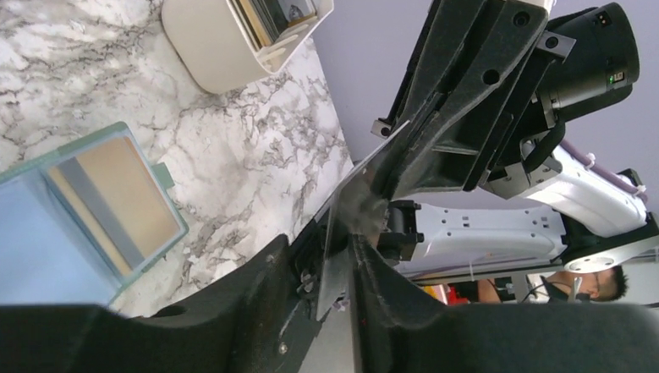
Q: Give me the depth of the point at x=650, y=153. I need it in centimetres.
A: ~66.0 centimetres
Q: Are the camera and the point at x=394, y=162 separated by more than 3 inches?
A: yes
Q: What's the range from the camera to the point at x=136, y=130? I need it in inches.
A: ~11.8 inches
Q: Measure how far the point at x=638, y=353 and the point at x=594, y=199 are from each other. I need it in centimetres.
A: ~43.2 centimetres
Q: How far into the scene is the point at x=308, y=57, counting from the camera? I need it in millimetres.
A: ~667 millimetres
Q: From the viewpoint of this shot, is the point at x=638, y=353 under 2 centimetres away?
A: no
